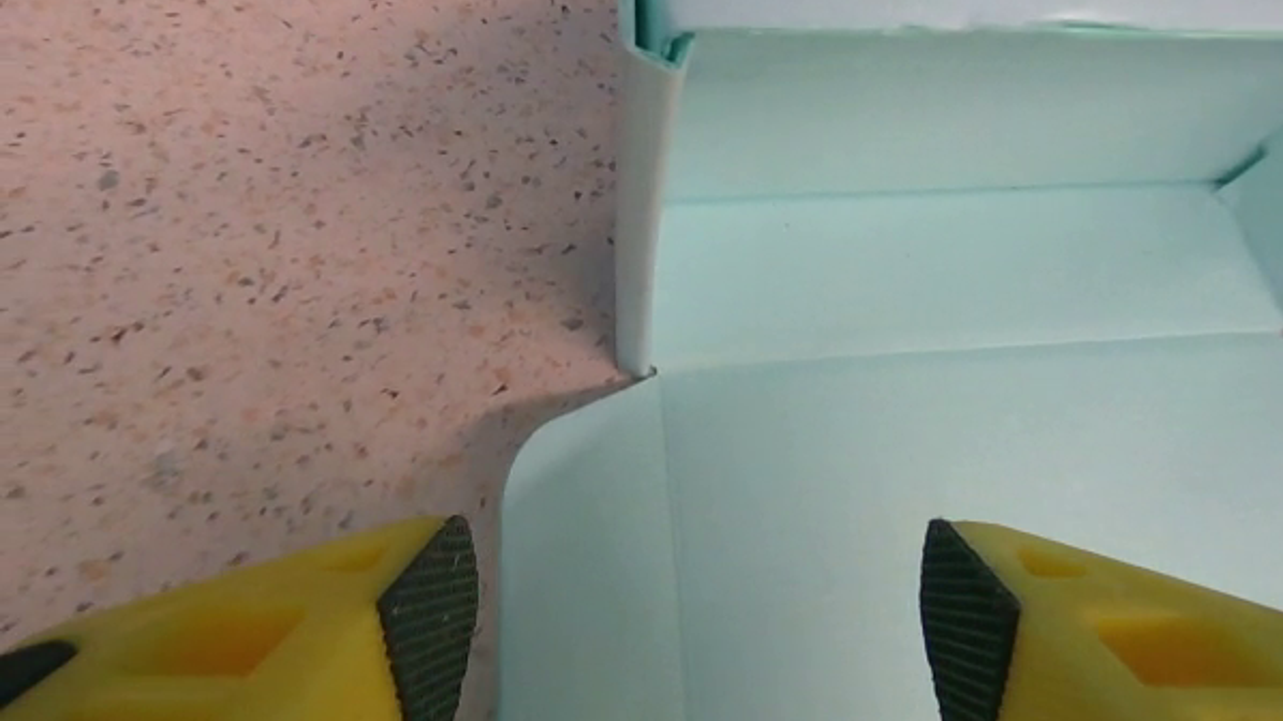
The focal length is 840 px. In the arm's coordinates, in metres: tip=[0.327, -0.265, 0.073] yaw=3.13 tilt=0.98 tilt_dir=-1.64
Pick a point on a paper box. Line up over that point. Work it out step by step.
Paper box: pixel (998, 151)
Spot straight below the gripper: (668, 622)
Offset right in the picture ≈ 0.067 m
Offset up in the picture ≈ 0.091 m
Picture right, in the arm's axes = (cos(yaw), sin(yaw)) = (cos(3.13), sin(3.13)) = (-1.000, 0.012)
Picture up, in the arm's axes = (-sin(yaw), cos(yaw)) = (-0.012, -1.000)
Move = offset right × picture right + offset up × picture up = 0.067 × (-1.000, 0.012) + 0.091 × (-0.012, -1.000) = (-0.068, -0.090) m
New position = tip + move = (0.327, -0.265) + (-0.068, -0.090) = (0.259, -0.355) m
Distance to move = √((-0.068)² + (-0.090)²) = 0.113 m
Already lined up (within 0.02 m)? 0.113 ≥ 0.02, so no
